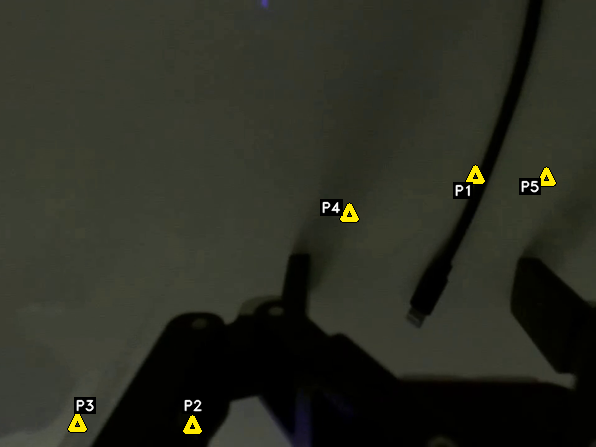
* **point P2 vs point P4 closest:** point P2
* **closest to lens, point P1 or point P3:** point P1
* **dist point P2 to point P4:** 0.09m
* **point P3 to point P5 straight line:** 0.21m
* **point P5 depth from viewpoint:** 0.15m
